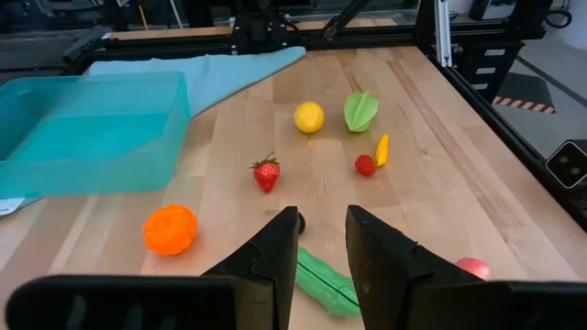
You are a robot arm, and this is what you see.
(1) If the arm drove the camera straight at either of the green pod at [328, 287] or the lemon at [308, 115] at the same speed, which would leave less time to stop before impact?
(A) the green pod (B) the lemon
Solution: (A)
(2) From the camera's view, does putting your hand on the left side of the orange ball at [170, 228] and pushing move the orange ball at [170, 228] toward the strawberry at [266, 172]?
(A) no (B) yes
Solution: (B)
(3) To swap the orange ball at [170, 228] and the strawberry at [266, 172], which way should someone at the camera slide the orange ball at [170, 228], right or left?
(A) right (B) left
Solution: (A)
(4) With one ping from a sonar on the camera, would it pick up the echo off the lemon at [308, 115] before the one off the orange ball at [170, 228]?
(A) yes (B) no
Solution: (B)
